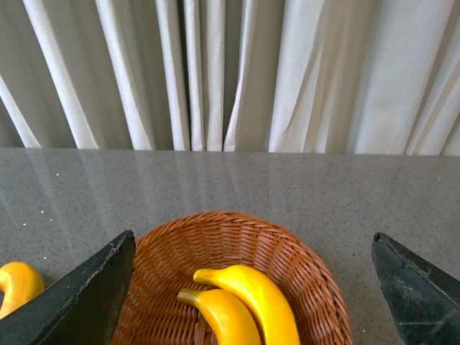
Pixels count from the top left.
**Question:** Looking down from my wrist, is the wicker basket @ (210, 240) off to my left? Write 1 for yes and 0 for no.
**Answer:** 1

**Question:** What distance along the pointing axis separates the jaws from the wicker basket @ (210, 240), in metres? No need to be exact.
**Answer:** Roughly 0.20 m.

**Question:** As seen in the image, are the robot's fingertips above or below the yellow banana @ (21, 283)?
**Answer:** Above.

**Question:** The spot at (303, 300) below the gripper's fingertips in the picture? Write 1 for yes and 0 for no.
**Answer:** 1.

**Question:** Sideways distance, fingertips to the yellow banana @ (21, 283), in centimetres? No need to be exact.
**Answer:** Left: 24 cm.

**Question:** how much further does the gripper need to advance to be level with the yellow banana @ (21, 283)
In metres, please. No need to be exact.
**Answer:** Roughly 0.14 m.

